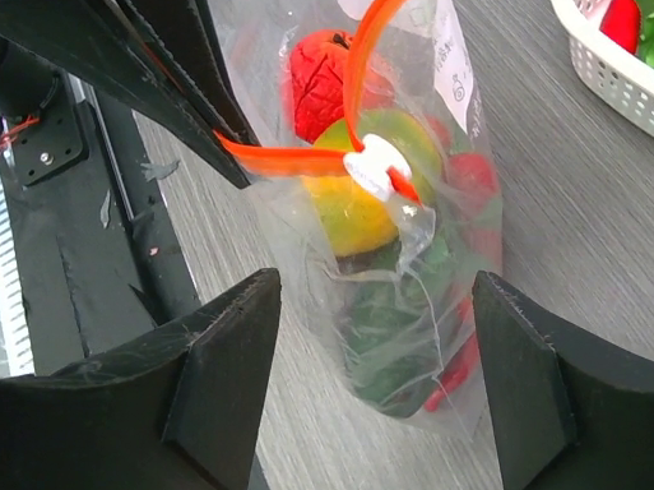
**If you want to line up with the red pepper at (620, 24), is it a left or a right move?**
right

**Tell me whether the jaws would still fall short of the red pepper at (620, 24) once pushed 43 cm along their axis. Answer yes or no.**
No

